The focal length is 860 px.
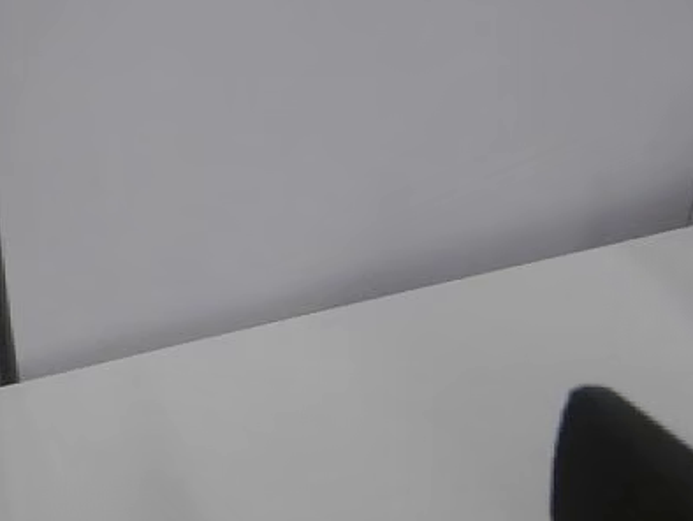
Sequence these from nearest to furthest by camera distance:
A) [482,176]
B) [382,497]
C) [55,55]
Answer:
[55,55] < [382,497] < [482,176]

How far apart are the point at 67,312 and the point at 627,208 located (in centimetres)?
31.1

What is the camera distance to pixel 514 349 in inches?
15.85

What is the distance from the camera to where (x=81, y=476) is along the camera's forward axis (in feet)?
1.040

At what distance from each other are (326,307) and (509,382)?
0.095 meters

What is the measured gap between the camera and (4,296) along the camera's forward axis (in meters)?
0.338

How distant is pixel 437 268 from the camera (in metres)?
0.451

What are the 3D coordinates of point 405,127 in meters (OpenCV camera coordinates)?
(0.027, -0.060, 0.390)

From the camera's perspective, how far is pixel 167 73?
0.318 meters

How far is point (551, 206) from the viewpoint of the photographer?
0.468 meters

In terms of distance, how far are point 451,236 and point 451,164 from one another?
4.3 cm

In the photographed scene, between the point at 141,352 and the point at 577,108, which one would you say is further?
the point at 577,108

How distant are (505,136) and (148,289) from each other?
18.6 centimetres

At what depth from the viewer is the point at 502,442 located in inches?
13.96

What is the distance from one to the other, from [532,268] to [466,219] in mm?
44

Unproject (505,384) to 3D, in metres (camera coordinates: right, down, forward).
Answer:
(0.067, 0.052, 0.382)

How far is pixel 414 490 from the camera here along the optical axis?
330 mm

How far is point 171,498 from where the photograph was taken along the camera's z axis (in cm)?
31.4

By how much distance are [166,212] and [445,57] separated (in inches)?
5.49

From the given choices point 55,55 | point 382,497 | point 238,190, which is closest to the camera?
point 55,55

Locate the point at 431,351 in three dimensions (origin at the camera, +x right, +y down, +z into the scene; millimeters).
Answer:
(37, 40, 394)

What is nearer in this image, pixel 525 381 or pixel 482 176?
pixel 525 381

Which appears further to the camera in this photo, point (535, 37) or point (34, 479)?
point (535, 37)
